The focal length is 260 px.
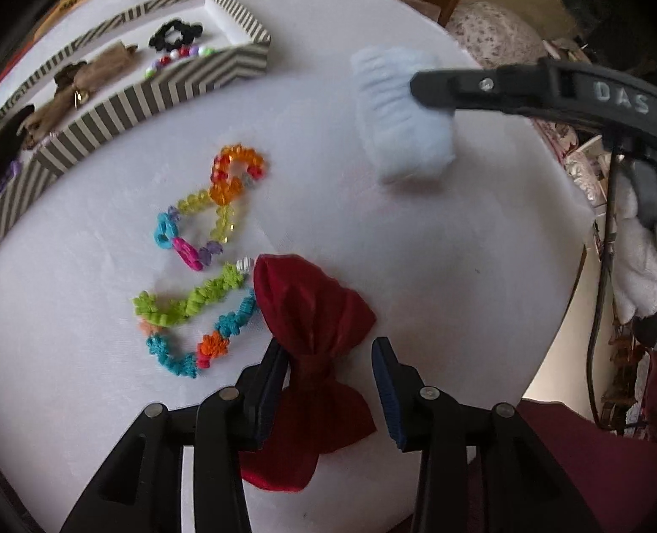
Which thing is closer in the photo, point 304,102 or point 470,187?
point 304,102

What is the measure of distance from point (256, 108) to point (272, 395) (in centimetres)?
17.2

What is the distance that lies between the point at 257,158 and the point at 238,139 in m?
0.025

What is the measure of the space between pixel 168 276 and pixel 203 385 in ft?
0.193

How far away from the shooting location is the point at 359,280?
14.4cm

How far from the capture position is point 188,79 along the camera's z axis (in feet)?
0.397

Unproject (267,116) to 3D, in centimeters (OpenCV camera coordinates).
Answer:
(-4.1, -10.1, 15.1)

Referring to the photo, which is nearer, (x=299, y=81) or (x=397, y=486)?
(x=397, y=486)

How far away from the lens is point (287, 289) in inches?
4.22

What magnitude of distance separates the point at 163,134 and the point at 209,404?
0.162 meters

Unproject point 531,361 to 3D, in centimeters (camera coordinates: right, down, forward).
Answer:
(18.8, 8.5, 17.4)

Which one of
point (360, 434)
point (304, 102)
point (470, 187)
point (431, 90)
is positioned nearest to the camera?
point (431, 90)

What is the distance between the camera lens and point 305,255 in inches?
5.47

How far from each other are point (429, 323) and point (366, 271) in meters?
0.053

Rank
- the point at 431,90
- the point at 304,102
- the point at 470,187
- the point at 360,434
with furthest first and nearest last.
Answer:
the point at 470,187 > the point at 304,102 > the point at 360,434 > the point at 431,90

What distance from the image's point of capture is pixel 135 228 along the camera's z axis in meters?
0.117

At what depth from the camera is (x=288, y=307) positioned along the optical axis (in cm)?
10.7

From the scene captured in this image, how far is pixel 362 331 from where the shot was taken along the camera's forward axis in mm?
127

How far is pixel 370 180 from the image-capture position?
0.160 meters

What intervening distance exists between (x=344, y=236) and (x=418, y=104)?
3.29 inches

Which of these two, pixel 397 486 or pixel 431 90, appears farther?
pixel 397 486

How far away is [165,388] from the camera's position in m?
0.105

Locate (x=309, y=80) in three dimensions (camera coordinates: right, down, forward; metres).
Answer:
(-0.015, -0.149, 0.168)
